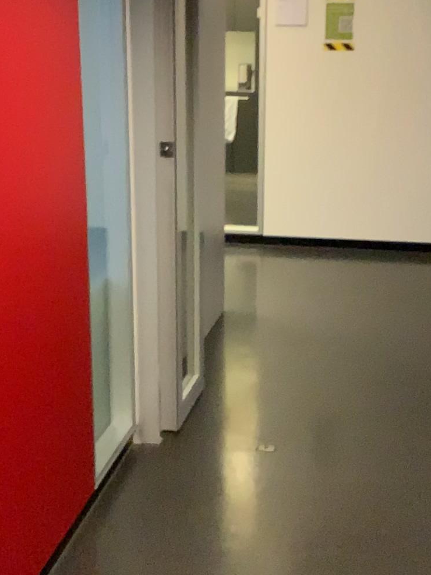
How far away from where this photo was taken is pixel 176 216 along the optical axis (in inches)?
135

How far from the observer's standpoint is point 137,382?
10.4 feet

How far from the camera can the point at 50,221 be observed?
96.5 inches

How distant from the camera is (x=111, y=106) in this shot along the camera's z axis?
9.67ft

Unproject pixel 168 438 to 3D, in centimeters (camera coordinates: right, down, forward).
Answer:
(-17, 56, 346)

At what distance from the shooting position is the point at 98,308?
2.87 metres

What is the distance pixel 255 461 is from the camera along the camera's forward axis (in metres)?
3.30

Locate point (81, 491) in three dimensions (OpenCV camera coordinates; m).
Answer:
(-0.40, 0.61, 2.84)

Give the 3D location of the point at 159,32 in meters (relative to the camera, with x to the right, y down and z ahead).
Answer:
(-0.19, -0.85, 3.12)

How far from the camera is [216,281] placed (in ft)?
14.5

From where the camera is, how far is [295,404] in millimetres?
3774

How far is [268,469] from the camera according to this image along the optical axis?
10.6 feet
